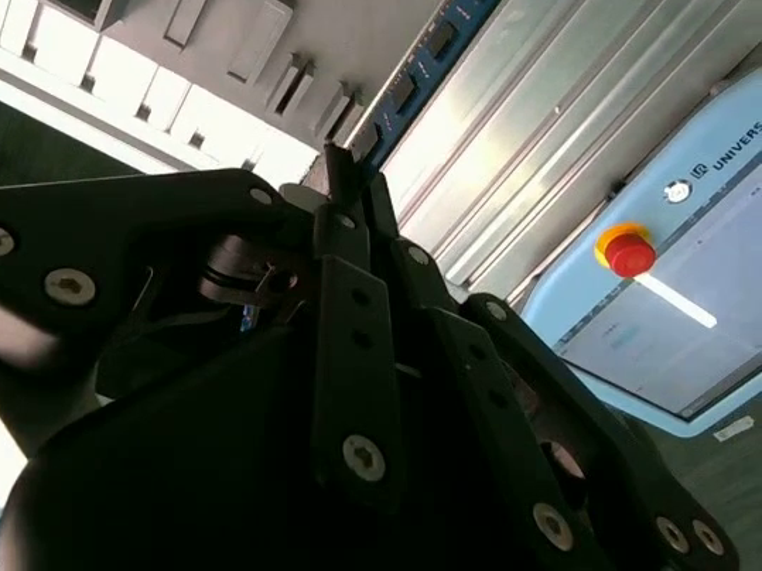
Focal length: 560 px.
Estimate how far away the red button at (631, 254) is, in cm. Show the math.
True size ≈ 2.8 cm
Edges: (610, 265), (650, 245)
Size in the image = √((650 − 610)² + (265 − 245)²) = 45 px
Depth = focal length × true size / size in the image = 560 × 2.8 / 45 = 34.8 cm
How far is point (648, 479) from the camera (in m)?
0.093
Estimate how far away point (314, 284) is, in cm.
10.1
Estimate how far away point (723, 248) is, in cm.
38.9
